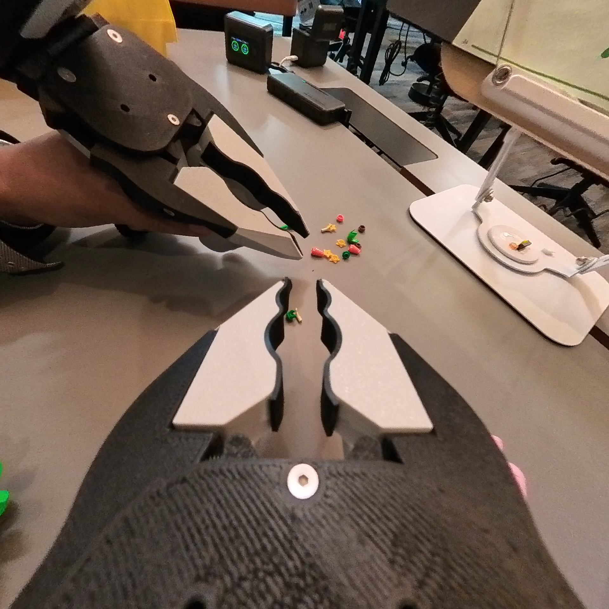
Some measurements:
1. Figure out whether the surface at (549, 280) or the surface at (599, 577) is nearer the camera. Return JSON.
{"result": "surface at (599, 577)"}
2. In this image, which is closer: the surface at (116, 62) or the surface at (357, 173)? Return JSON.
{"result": "surface at (116, 62)"}
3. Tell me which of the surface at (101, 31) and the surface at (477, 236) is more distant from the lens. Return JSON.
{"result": "surface at (477, 236)"}
